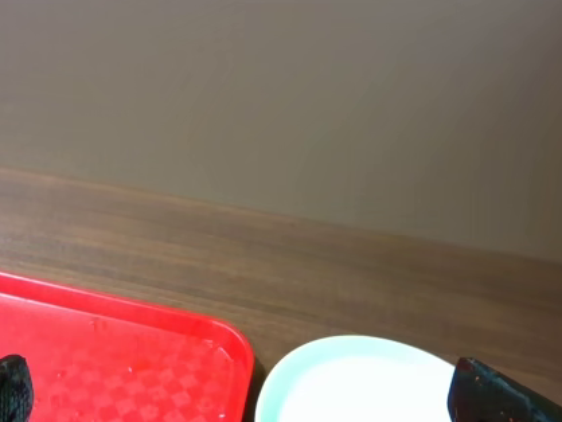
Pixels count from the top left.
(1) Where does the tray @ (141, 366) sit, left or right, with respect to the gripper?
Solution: Left
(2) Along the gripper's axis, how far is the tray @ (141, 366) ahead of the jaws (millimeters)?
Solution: 186 millimeters
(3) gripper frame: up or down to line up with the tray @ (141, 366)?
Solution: Down
